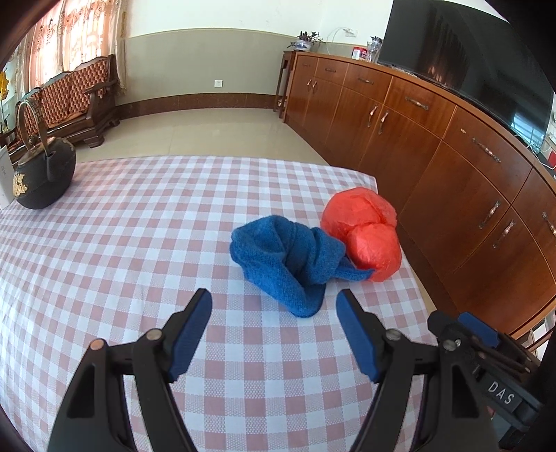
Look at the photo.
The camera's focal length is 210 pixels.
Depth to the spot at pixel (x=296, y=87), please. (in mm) 1529
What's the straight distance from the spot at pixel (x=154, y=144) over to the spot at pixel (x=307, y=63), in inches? 53.9
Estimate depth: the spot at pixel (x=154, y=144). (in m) 1.318
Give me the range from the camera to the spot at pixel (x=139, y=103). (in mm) 1647
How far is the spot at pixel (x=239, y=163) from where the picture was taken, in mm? 318
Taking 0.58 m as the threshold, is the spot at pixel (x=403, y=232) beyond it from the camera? yes
